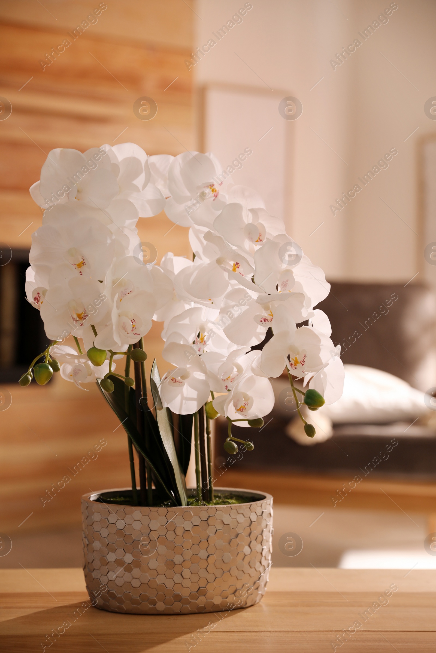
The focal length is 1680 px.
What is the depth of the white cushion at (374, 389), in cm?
515.9
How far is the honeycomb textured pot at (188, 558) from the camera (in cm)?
205.0
